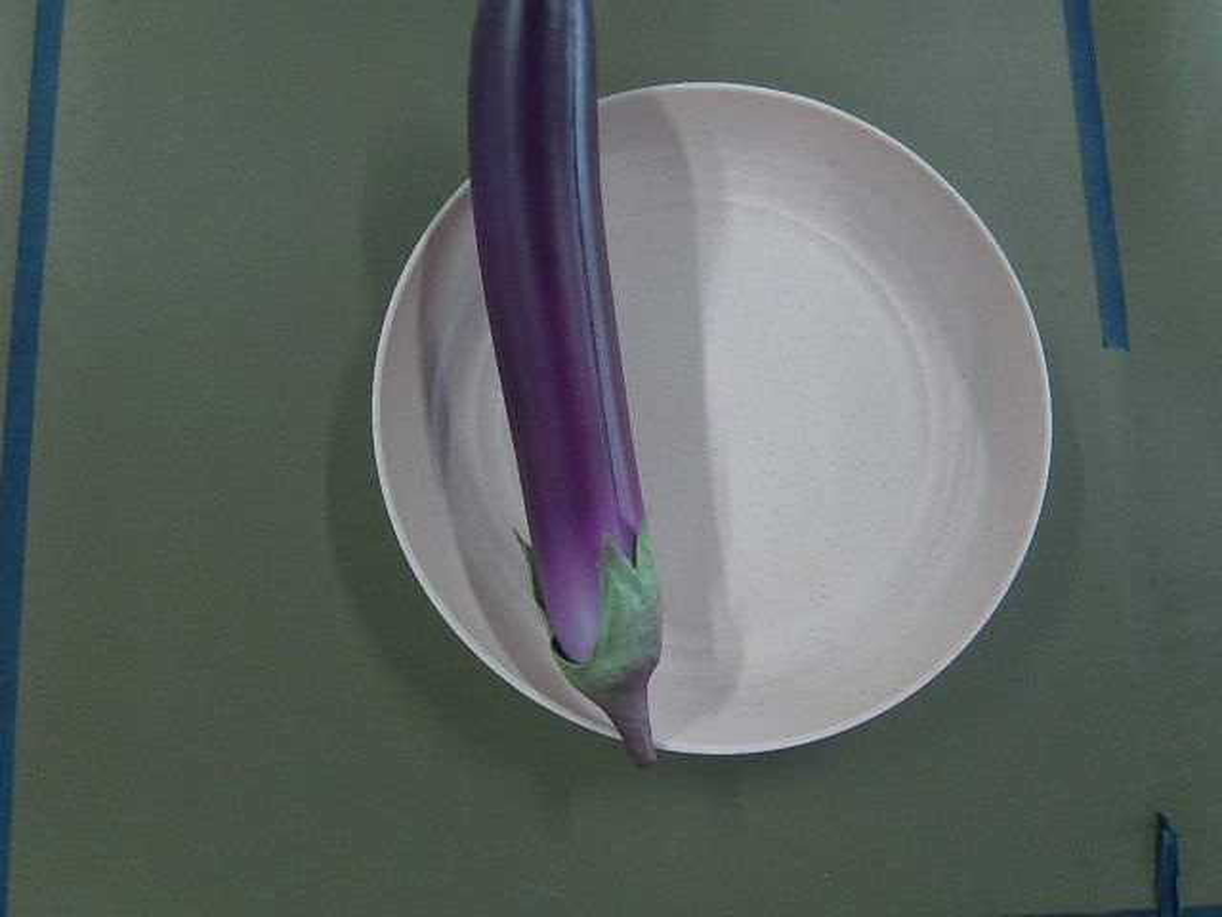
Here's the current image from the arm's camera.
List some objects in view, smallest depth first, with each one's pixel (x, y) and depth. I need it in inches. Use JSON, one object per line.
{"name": "purple eggplant", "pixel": [531, 106], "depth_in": 10.6}
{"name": "light pink plate", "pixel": [837, 381], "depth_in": 12.7}

